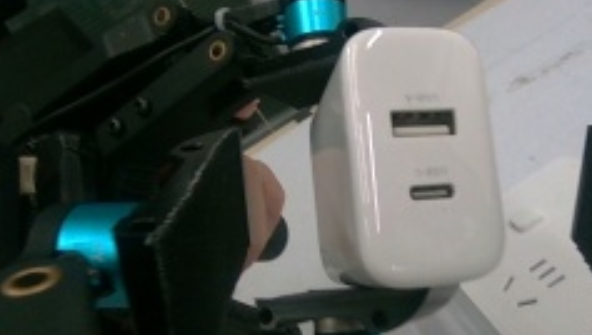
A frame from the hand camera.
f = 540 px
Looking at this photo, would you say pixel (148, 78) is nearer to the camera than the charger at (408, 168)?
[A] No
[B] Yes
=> A
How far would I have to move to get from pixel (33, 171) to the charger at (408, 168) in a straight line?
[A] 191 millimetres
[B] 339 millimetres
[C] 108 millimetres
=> C
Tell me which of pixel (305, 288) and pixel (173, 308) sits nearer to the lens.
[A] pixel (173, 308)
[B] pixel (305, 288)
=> A
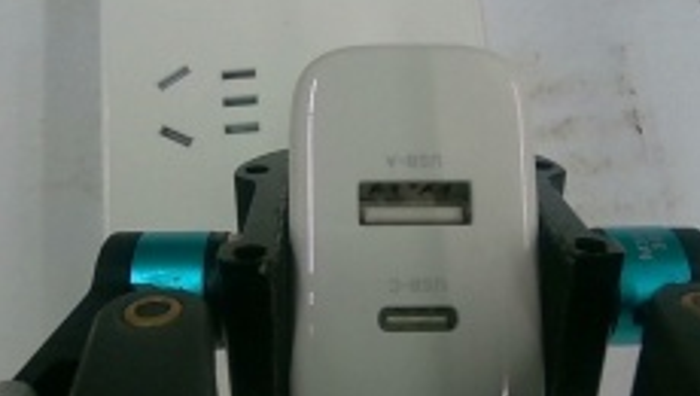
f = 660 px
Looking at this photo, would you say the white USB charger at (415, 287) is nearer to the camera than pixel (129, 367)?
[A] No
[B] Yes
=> A
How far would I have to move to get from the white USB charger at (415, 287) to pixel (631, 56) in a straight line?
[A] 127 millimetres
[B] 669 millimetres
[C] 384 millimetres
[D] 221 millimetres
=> A
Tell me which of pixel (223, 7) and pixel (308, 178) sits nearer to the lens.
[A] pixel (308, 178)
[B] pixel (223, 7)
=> A
